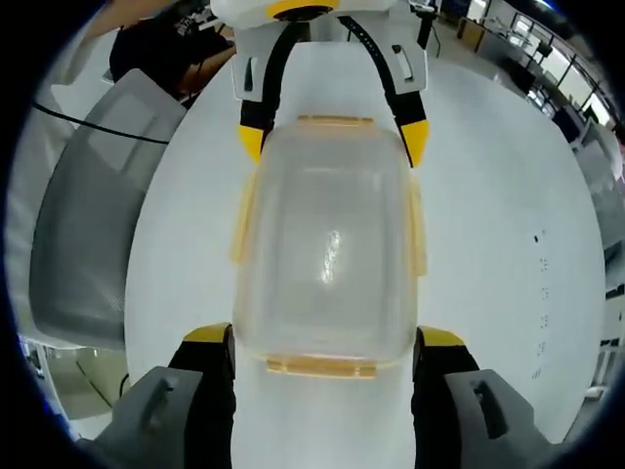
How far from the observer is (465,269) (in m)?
0.176

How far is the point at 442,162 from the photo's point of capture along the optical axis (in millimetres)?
214

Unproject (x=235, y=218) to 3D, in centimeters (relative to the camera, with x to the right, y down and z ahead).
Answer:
(-8.8, -2.0, 20.4)

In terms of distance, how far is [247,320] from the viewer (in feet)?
0.374

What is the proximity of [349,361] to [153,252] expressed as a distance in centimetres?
25.2

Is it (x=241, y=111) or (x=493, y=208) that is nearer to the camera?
(x=241, y=111)

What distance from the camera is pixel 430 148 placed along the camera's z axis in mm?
220

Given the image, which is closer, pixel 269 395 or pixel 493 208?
pixel 269 395

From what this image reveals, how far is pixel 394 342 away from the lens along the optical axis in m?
0.106

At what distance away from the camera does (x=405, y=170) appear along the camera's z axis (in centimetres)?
13.7

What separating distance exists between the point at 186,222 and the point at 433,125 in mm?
352

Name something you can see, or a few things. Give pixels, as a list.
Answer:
- grey chair (84, 224)
- clear plastic container (327, 243)

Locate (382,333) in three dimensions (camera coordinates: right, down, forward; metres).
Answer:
(0.037, 0.056, 0.109)

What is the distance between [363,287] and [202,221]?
7.37 inches

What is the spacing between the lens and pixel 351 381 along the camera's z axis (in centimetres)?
15.3

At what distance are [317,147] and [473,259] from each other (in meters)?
0.192

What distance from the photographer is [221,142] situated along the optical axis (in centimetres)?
24.1

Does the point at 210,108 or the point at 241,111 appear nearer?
the point at 241,111
